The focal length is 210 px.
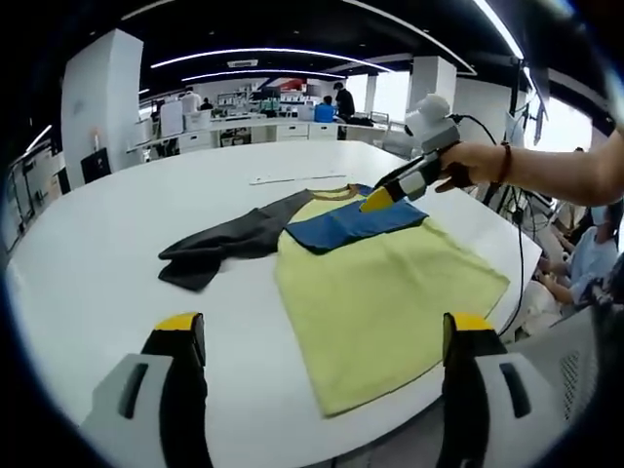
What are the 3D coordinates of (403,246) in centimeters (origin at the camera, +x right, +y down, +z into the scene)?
(14.5, 2.9, 34.4)

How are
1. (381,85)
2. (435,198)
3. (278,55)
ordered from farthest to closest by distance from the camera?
(381,85) > (278,55) > (435,198)

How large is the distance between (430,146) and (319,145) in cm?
85.1

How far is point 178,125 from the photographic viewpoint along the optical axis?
1.664 metres

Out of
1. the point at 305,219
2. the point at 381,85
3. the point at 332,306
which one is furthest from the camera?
the point at 381,85

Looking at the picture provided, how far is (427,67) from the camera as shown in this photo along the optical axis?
2981mm

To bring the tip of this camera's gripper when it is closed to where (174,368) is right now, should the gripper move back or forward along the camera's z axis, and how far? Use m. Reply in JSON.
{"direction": "back", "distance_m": 0.074}

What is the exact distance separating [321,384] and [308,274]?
151 millimetres

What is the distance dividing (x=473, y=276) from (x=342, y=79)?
8028 mm

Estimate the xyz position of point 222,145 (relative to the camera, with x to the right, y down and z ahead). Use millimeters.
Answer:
(-2310, -1962, 4152)

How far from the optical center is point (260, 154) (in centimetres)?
80.3

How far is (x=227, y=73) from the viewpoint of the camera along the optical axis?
4.621m

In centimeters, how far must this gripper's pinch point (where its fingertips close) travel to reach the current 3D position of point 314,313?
11.2

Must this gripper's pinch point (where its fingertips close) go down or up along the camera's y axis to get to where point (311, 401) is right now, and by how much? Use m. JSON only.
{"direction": "down", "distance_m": 0.106}

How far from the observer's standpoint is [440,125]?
21.6cm

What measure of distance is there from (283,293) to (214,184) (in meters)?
0.429

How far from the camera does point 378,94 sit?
5218mm

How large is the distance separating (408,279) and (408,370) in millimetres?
142

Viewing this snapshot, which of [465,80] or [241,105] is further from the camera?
[241,105]

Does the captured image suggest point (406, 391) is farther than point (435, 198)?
No

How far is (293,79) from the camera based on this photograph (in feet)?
18.516

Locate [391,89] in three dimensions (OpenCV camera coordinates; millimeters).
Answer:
(2051, -4109, 4762)

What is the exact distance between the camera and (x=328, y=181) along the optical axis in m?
0.574

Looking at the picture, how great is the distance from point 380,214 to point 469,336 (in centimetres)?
36.7

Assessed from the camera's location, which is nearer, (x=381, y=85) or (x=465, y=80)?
(x=465, y=80)

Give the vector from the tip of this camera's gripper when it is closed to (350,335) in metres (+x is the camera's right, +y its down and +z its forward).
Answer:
(0.034, 0.066, 0.079)

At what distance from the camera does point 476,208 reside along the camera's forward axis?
539 millimetres
